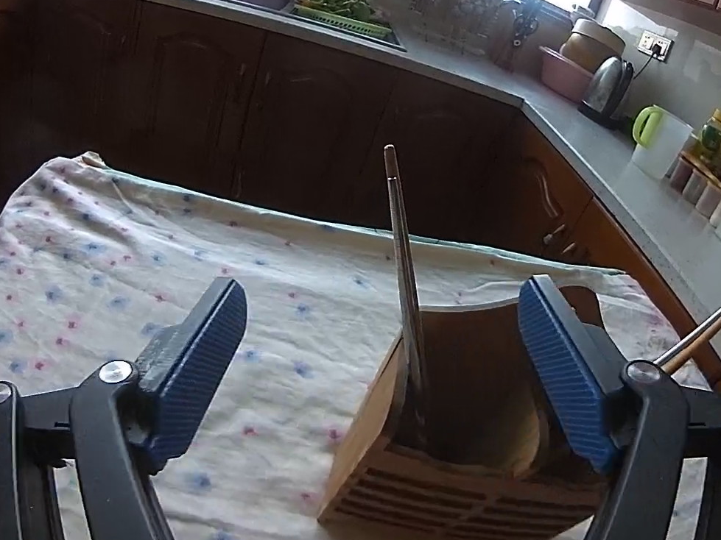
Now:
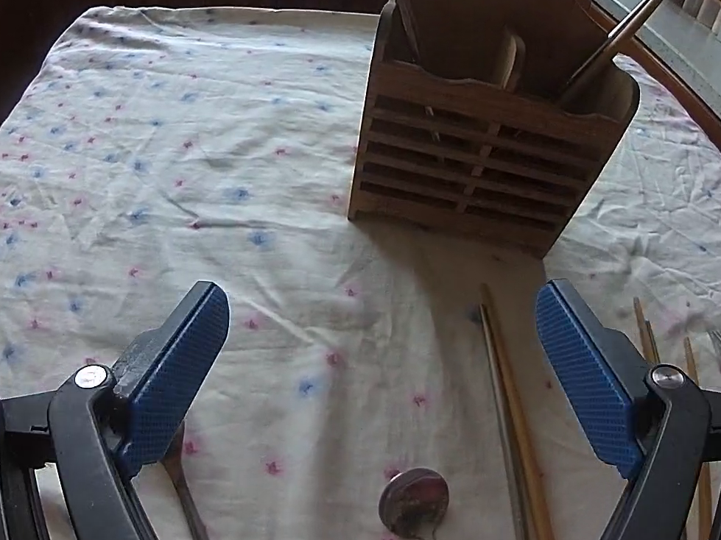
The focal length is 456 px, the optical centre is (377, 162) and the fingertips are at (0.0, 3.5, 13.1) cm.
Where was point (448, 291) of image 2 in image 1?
out of view
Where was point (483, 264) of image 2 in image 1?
out of view
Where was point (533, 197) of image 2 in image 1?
[517, 531]
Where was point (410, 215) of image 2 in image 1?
[385, 531]
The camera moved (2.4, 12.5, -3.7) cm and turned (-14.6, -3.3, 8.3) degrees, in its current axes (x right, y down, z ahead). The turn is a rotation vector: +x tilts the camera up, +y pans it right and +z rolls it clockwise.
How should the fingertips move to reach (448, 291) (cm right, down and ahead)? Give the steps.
In image 1: out of view, so can't triangulate
Depth ≈ 26.5 cm
Right of the camera ≈ 4.3 cm
Down from the camera ≈ 7.8 cm
Offset = (right, down, depth) − fingertips = (4.3, 7.8, 26.5) − (0.0, 3.5, 13.1) = (4.3, 4.3, 13.4) cm
Is that point where the fingertips would close? no
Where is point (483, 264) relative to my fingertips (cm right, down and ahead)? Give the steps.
In image 1: out of view, so can't triangulate
Depth ≈ 28.7 cm
Right of the camera ≈ 6.9 cm
Down from the camera ≈ 6.7 cm
Offset = (right, down, depth) − fingertips = (6.9, 6.7, 28.7) − (0.0, 3.5, 13.1) = (6.9, 3.2, 15.6) cm
Is that point where the fingertips would close? no
